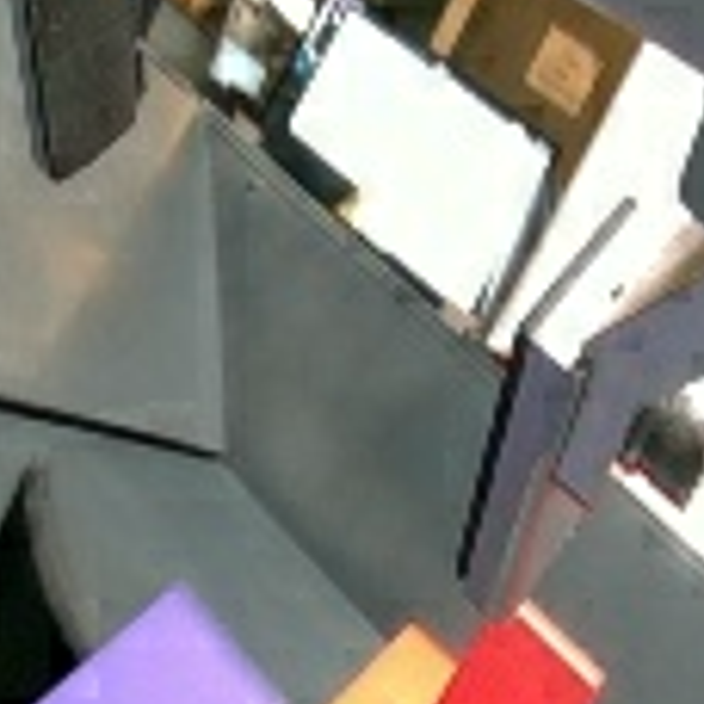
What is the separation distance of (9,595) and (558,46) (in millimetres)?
4050

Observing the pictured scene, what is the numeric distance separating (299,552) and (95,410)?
0.166m

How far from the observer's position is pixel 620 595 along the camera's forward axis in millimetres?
582

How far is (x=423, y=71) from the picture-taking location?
264.9 cm

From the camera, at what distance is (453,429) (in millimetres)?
630

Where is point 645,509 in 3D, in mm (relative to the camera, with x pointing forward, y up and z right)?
(593, -72, 172)

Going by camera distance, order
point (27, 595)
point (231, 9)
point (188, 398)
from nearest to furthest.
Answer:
point (27, 595) < point (188, 398) < point (231, 9)

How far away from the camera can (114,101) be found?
0.191m

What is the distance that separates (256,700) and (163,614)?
0.023m

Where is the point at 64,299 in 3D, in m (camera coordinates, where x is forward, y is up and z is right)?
(0.517, 0.022, -0.157)

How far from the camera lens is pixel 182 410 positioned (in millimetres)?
619

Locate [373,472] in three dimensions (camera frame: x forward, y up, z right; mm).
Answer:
(639, -60, 13)

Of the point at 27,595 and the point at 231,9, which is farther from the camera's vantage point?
the point at 231,9

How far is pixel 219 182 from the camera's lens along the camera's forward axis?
2.346 feet

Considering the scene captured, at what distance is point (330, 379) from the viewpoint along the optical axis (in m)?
0.661

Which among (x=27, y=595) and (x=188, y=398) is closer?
(x=27, y=595)

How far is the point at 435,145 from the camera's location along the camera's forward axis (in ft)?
8.588

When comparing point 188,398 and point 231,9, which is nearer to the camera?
point 188,398

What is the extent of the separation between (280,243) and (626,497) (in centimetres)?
26.4

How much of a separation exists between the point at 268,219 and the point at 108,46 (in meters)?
0.512

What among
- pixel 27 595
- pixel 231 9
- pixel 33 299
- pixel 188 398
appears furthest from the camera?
pixel 231 9

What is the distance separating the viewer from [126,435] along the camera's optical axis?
22.21 inches
